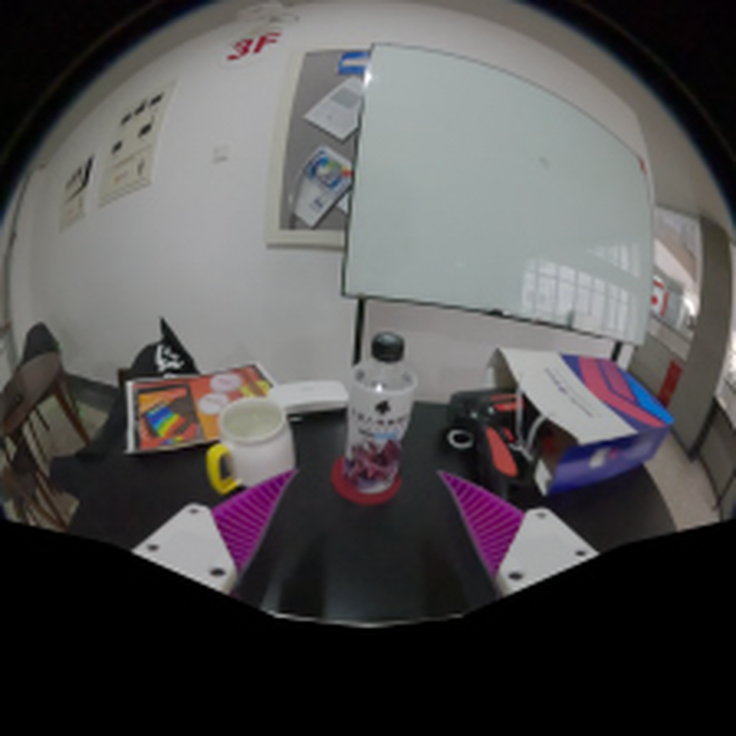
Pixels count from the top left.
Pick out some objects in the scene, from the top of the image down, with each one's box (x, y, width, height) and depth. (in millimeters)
black cap: [371, 332, 33, 29], 251 mm
clear plastic bottle: [345, 332, 72, 161], 257 mm
purple and white box: [486, 348, 188, 145], 320 mm
colorful magazine: [125, 365, 151, 88], 392 mm
white handheld device: [269, 381, 79, 33], 445 mm
black and red tool: [447, 388, 82, 111], 394 mm
white mug: [207, 398, 89, 95], 354 mm
red round coaster: [332, 457, 69, 49], 342 mm

